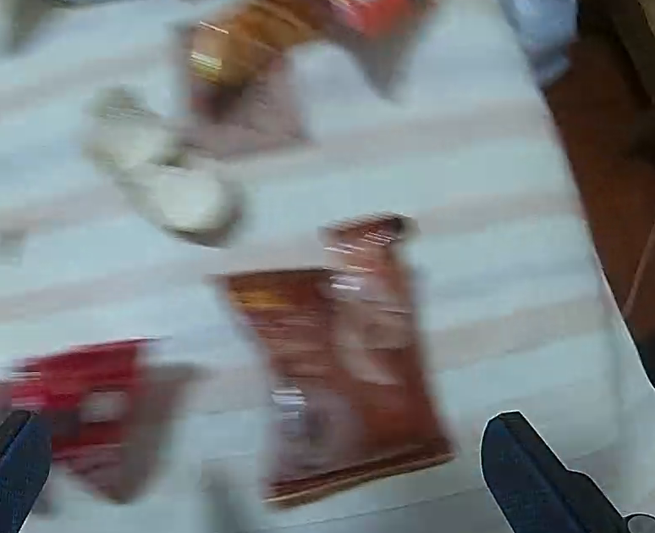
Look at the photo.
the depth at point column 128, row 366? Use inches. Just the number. 6.1
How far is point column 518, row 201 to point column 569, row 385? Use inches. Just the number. 2.8
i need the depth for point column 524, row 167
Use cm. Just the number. 19.6
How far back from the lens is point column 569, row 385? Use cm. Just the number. 17.8
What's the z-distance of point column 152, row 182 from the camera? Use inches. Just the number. 7.5
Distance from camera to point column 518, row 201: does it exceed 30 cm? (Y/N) N
